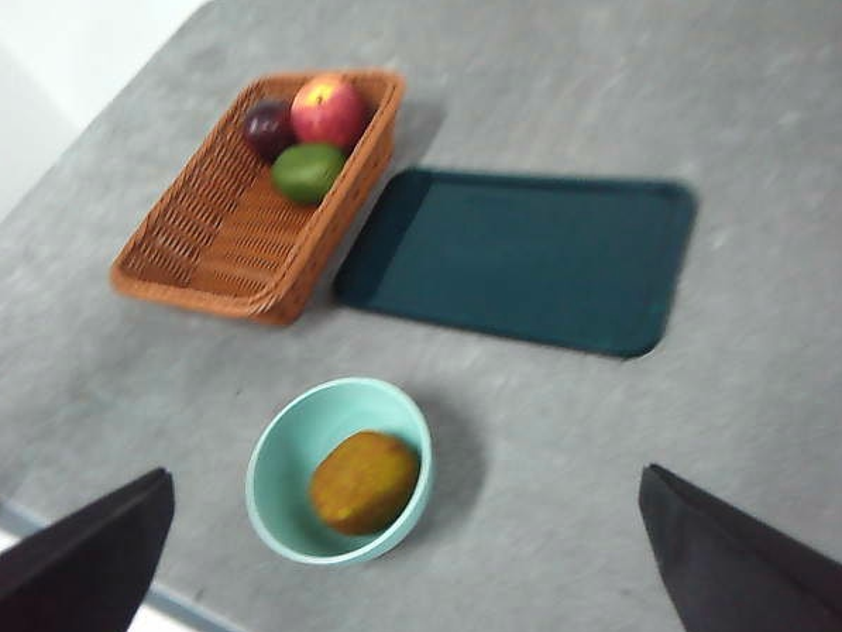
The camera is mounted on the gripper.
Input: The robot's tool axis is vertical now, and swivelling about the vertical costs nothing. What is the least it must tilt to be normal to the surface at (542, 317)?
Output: 1 deg
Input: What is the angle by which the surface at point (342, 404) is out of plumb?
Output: 20 deg
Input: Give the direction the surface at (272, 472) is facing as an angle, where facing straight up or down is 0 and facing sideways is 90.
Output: 68 deg
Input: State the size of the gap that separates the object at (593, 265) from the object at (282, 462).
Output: 3.5 inches
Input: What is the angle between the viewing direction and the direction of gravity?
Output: 40 deg
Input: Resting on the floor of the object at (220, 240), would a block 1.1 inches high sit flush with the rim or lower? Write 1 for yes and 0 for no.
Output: 1
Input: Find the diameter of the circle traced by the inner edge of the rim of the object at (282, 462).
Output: 4.4 inches
